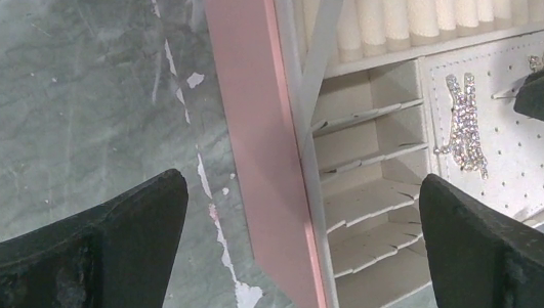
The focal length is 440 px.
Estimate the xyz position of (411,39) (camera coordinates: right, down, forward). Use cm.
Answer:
(6.2, -5.1, 18.9)

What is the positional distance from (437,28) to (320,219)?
10.4cm

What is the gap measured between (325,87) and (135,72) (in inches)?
3.49

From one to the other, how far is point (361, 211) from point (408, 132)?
0.04 meters

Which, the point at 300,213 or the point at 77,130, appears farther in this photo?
the point at 77,130

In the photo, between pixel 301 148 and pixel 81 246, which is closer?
pixel 81 246

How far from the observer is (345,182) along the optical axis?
0.21 meters

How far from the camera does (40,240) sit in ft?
0.30

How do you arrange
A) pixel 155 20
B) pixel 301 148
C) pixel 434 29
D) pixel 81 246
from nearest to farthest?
pixel 81 246 → pixel 301 148 → pixel 434 29 → pixel 155 20

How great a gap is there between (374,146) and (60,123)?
0.14 metres

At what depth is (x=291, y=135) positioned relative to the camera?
158 mm

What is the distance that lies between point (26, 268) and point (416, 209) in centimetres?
16.5

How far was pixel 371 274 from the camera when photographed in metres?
0.20

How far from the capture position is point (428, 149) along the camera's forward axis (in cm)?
19.0

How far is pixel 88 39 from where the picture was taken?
0.662 ft

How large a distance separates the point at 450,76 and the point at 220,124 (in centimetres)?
11.6

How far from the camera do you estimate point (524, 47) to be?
0.693 ft

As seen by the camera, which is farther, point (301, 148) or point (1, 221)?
point (1, 221)

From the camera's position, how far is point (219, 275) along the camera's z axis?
0.811 feet

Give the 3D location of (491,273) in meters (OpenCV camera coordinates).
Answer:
(0.044, 0.024, 0.085)

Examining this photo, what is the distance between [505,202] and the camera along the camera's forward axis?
0.21m

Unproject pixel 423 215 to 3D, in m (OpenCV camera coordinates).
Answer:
(0.049, 0.020, 0.140)

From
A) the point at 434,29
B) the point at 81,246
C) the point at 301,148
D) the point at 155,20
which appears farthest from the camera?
the point at 155,20
